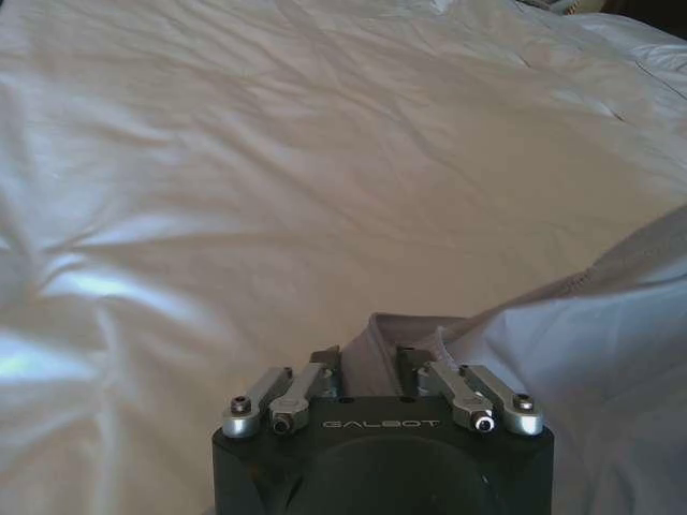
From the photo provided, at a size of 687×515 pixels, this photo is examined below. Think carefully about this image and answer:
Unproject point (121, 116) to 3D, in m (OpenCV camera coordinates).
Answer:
(-0.213, -0.140, 0.401)

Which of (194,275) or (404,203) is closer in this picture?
(194,275)

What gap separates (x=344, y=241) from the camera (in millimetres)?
364

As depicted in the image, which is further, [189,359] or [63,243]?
[63,243]

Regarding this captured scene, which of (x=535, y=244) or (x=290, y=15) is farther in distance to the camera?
(x=290, y=15)

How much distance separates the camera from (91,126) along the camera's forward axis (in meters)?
0.383

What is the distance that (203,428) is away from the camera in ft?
0.745

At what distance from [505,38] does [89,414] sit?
1311 mm

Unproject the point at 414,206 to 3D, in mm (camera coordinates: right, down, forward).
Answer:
(72, -58, 434)

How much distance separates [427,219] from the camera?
1.391 feet

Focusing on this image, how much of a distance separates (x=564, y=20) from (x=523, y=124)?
3.429 feet

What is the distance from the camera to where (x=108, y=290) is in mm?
273

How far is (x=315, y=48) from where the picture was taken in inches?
27.21

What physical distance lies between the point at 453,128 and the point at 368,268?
1.130 feet

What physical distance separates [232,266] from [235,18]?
607 mm

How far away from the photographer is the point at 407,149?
50.9cm

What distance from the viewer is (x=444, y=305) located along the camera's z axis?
33.6 centimetres

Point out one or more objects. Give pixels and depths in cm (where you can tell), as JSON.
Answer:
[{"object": "clothes", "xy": [601, 355]}, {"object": "white duvet", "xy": [269, 161], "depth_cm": 41.5}]
